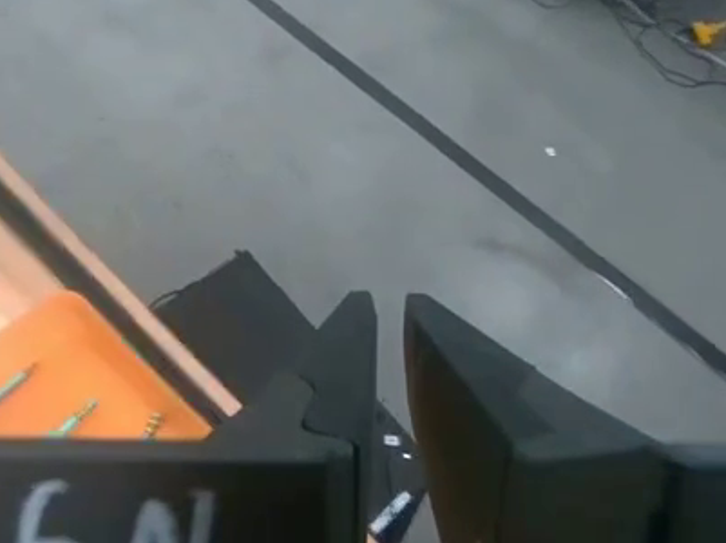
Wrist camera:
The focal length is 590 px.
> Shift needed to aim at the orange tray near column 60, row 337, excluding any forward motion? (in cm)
Left: 22.5 cm, then down: 19.3 cm
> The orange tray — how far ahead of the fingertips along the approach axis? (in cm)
Around 32.1 cm
